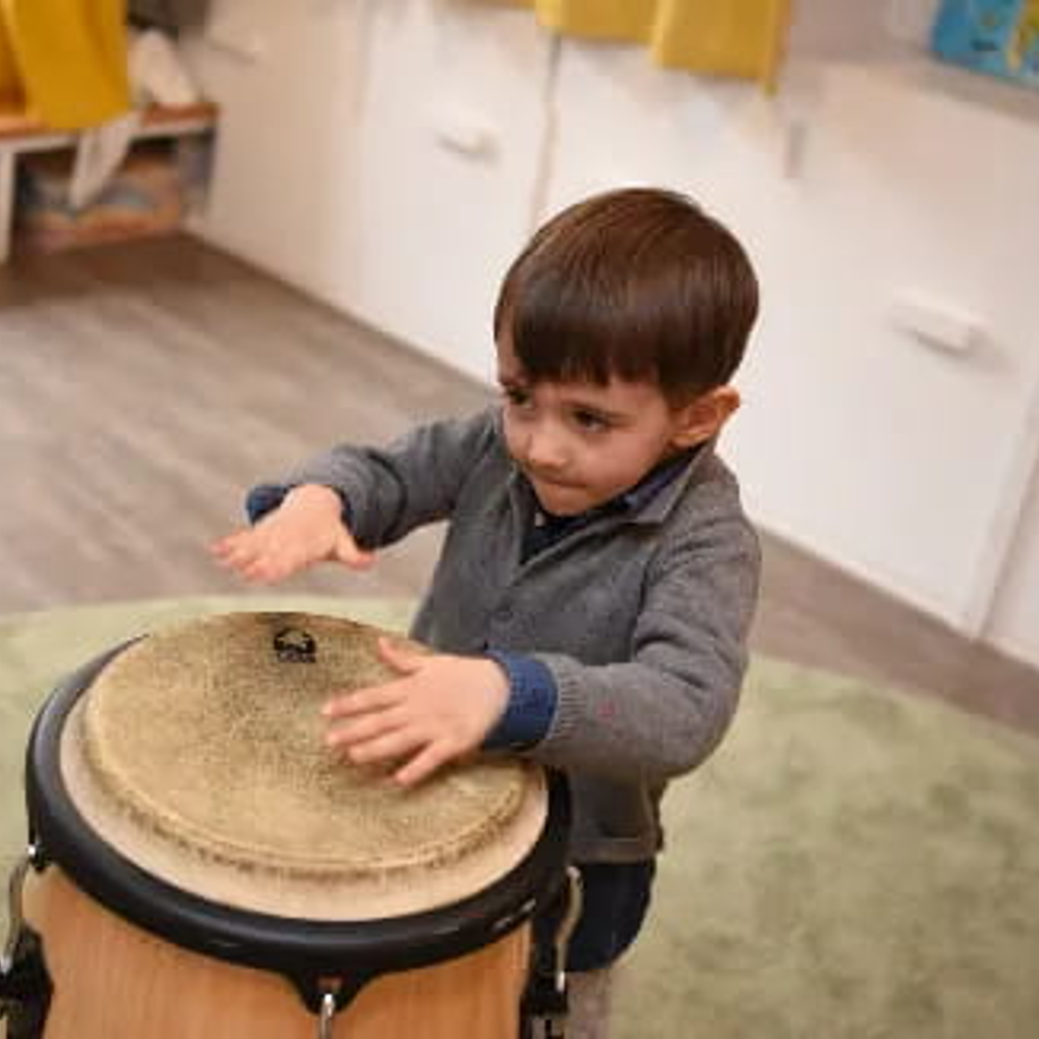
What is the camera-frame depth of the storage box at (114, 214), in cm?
370.3
